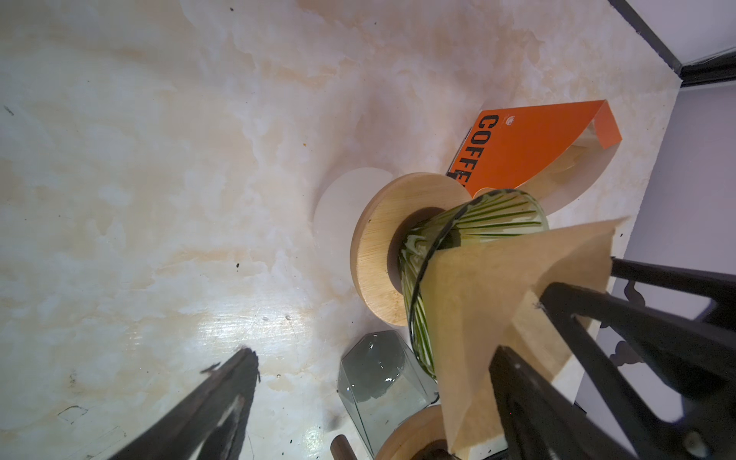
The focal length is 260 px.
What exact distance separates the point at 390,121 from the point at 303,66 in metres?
0.088

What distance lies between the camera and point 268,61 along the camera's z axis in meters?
0.194

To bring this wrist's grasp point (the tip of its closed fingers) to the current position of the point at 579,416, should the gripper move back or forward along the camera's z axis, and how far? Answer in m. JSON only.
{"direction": "back", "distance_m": 0.031}

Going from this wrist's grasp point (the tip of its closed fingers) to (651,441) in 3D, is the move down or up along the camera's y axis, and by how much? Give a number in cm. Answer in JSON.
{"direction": "down", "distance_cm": 3.1}

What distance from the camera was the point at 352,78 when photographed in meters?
0.223

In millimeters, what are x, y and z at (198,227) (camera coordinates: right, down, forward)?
(-134, 6, 197)

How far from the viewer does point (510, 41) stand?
11.42 inches

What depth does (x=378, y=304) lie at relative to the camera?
0.164m

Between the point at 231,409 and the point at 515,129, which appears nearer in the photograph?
the point at 231,409

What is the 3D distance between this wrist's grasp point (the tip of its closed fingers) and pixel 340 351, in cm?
20.6

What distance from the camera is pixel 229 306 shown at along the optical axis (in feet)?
0.719

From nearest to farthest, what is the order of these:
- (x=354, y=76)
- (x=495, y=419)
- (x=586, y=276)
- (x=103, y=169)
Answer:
(x=495, y=419)
(x=586, y=276)
(x=103, y=169)
(x=354, y=76)

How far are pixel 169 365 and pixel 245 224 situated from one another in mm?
123

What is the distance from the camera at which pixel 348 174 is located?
240 millimetres

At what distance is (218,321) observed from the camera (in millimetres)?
218

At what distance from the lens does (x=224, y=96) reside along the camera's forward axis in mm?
187

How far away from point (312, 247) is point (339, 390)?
0.159 metres

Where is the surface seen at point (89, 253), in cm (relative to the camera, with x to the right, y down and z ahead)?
(-19.1, 2.2, 17.3)

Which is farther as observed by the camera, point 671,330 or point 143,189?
point 143,189

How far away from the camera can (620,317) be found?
108 mm

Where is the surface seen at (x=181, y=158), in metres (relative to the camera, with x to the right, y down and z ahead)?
(-0.137, -0.040, 0.184)

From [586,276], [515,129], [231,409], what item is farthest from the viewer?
[515,129]

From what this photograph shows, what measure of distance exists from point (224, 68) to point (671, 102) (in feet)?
2.463

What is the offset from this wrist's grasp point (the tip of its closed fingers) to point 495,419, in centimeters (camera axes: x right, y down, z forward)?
(5.0, 2.5, 1.0)

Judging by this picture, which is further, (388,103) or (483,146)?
(483,146)

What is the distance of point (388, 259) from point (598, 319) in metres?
0.103

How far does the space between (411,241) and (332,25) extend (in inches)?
7.02
